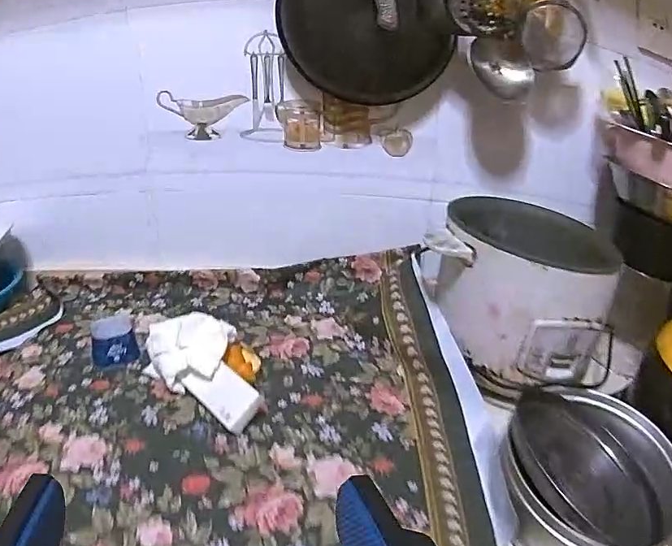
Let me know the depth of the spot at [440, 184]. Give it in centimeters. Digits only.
74.2

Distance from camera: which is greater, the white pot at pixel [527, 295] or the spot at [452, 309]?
spot at [452, 309]

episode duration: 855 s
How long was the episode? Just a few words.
855 s

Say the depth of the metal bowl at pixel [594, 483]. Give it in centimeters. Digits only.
43.2

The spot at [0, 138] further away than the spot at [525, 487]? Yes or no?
yes

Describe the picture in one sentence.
A kitchen surface with a floral cloth holds a small blue cup, a crumpled white cloth and a white box, with cookware to the right and utensils hanging on a tiled wall.

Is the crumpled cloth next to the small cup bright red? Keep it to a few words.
No, it's white.

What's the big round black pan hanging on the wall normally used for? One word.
Cooking

